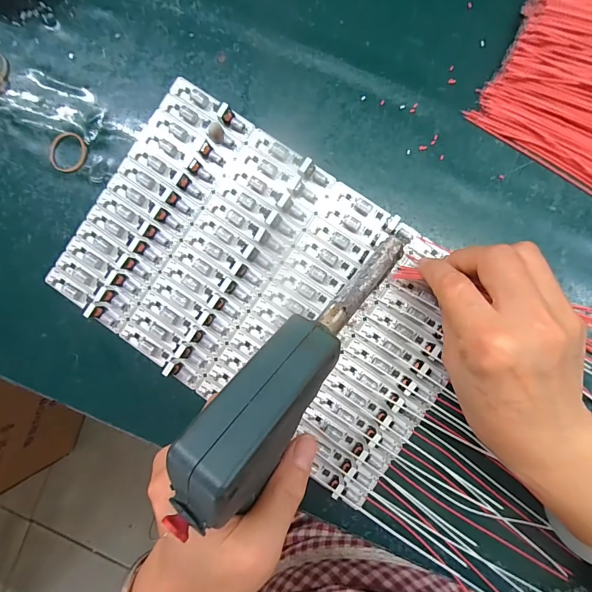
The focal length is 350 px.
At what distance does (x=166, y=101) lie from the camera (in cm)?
27.6

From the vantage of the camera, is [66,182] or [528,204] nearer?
[528,204]

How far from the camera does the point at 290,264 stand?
0.885ft

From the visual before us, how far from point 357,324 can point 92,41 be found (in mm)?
308

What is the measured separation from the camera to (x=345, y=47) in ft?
0.874

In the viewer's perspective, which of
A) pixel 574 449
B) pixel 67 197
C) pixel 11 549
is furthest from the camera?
pixel 11 549

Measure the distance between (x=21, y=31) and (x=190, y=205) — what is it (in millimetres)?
204

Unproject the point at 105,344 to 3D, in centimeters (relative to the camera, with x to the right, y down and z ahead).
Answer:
(-15.0, 3.8, 27.9)

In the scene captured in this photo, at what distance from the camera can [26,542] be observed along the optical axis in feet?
3.475

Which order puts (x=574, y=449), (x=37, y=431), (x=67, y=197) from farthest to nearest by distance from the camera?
(x=37, y=431) → (x=67, y=197) → (x=574, y=449)

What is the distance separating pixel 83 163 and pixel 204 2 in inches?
6.20

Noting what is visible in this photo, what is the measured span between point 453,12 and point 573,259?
20.0 cm

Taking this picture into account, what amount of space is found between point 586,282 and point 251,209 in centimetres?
24.9

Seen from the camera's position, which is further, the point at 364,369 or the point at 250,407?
the point at 364,369

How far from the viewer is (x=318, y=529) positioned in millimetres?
319

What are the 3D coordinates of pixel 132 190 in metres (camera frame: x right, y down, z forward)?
(-0.127, -0.082, 0.277)

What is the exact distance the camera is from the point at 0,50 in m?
0.290

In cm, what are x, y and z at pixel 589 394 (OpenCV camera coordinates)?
(20.8, 7.0, 25.1)

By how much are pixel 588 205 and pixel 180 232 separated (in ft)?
0.988

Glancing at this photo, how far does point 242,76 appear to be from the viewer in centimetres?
27.4

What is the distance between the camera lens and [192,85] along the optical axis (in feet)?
0.901

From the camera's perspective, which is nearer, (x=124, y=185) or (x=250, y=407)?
(x=250, y=407)

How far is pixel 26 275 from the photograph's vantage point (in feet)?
0.949
